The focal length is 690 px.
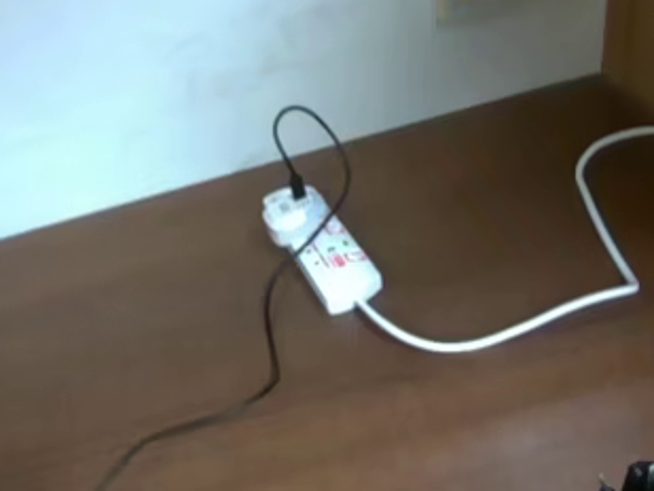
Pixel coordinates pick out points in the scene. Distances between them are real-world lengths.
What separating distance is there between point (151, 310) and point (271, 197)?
0.635ft

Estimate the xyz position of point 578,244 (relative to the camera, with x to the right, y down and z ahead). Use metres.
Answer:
(0.263, -0.001, 0.734)

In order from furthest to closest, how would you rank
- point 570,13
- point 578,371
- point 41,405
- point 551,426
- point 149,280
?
point 570,13, point 149,280, point 41,405, point 578,371, point 551,426

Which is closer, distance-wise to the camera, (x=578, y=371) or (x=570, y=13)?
(x=578, y=371)

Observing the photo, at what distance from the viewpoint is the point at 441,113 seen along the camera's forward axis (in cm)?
96.4

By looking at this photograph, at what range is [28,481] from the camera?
61.0cm

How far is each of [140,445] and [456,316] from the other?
323 millimetres

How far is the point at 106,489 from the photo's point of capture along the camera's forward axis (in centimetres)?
59.0

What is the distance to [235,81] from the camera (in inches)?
33.80

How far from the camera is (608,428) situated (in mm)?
569

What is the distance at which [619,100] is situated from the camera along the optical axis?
92.2 cm

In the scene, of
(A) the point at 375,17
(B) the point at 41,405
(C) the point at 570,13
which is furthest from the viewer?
(C) the point at 570,13

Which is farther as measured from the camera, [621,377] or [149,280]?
[149,280]

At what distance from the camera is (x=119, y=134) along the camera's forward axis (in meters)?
0.86

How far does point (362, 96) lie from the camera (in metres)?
0.92

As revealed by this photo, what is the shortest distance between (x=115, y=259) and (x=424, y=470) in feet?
1.53

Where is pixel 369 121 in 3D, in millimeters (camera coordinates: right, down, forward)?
(57, -170, 943)

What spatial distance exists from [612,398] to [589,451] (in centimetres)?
5.7

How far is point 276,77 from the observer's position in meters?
0.87

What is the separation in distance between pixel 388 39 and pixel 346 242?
295mm

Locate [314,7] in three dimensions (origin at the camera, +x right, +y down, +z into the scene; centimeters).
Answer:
(-1.6, -28.8, 82.7)

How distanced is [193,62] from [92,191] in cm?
22.4
